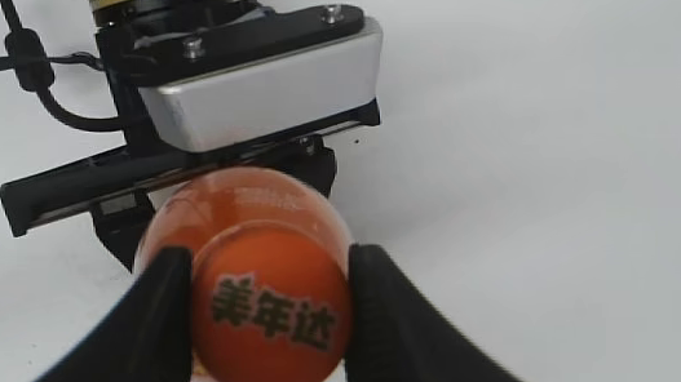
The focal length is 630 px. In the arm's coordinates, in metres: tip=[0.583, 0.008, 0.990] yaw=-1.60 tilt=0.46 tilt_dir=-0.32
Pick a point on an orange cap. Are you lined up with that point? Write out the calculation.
Orange cap: at (269, 318)
Going straight down, the gripper lands at: (273, 300)
Offset right in the image ≈ -0.003 m
Offset up in the image ≈ 0.000 m
Image right, in the arm's axes = (cos(yaw), sin(yaw)) = (cos(-1.60), sin(-1.60)) = (-0.029, -1.000)
Image up, in the arm's axes = (-sin(yaw), cos(yaw)) = (1.000, -0.029)
Move = offset right × image right + offset up × image up = -0.003 × (-0.029, -1.000) + 0.000 × (1.000, -0.029) = (0.000, 0.003) m
New position = tip + move = (0.583, 0.008) + (0.000, 0.003) = (0.583, 0.011) m
Distance to move = √(0.000² + 0.003²) = 0.003 m
Lined up (within 0.02 m)? 0.003 < 0.02, so yes
